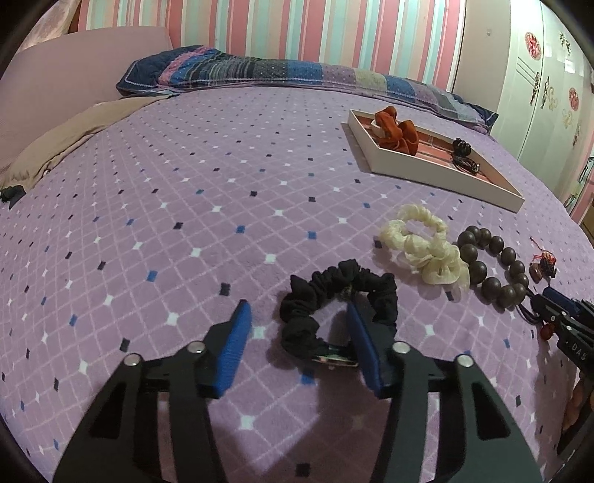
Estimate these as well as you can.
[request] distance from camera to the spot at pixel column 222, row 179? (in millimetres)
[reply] About 223mm
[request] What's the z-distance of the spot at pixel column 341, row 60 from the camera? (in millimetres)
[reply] About 1233mm
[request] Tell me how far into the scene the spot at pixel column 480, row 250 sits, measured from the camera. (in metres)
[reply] About 0.181m
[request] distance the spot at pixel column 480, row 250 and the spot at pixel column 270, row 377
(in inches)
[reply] About 8.9in
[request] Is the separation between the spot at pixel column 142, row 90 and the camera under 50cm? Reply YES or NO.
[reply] NO
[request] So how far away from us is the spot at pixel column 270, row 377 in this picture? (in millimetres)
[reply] About 97mm
